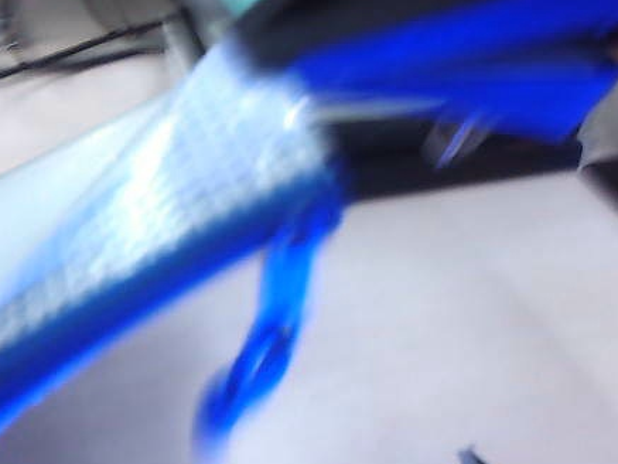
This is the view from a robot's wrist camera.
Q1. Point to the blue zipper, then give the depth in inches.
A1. x=112, y=313, 3.4in

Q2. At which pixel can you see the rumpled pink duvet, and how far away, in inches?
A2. I can't answer that: there isn't a rumpled pink duvet in the photo.

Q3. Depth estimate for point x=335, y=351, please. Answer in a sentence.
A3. The camera is 14.2in from point x=335, y=351.

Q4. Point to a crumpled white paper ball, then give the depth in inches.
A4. I can't spot any crumpled white paper ball.

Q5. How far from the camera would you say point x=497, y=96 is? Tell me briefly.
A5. Roughly 5.1in from the viewpoint.

